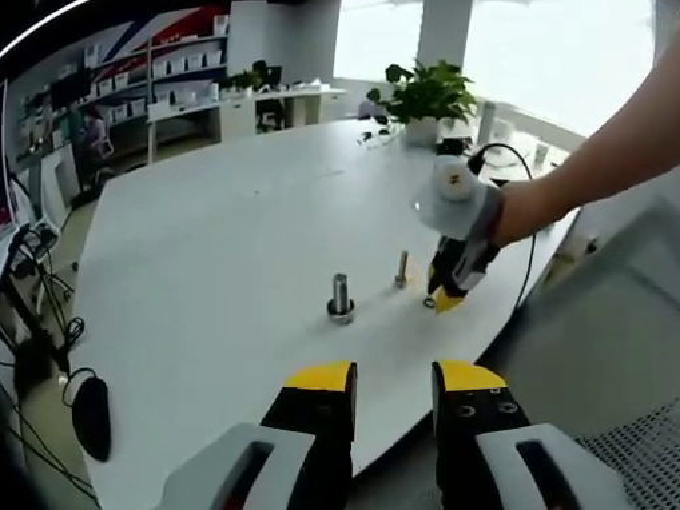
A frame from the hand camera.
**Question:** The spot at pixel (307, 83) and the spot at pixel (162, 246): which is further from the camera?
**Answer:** spot at pixel (307, 83)

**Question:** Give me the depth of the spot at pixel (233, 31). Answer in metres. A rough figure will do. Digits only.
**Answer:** 3.91

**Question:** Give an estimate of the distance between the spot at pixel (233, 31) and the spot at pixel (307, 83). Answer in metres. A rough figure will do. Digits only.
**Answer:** 2.61

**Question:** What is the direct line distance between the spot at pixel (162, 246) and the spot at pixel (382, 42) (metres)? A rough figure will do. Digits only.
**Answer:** 3.82

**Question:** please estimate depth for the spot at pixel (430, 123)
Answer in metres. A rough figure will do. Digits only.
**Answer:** 0.99

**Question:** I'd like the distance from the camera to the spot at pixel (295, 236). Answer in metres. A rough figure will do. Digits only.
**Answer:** 0.52

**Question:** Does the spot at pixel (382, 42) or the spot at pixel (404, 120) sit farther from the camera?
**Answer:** spot at pixel (382, 42)

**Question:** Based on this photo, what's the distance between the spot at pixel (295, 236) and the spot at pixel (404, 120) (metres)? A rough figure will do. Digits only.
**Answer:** 0.70

